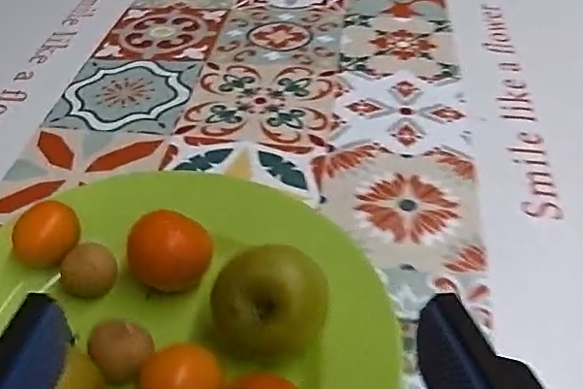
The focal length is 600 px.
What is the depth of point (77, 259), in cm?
27.6
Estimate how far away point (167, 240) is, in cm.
26.6
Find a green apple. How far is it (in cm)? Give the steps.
Location: (272, 291)
Edge pixels: (211, 301), (327, 301)
Size in pixels = 327 − 211 = 116 px
Physical size ≈ 4.8 cm
Distance from the camera = focal length × physical size ÷ size in pixels = 600 × 4.8 ÷ 116 = 24.8 cm
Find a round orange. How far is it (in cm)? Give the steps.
Location: (165, 247)
Edge pixels: (149, 288), (185, 216)
Size in pixels = √((185 − 149)² + (288 − 216)²) = 80 px
Physical size ≈ 3.8 cm
Distance from the camera = focal length × physical size ÷ size in pixels = 600 × 3.8 ÷ 80 = 28.5 cm
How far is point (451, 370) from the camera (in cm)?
9.7
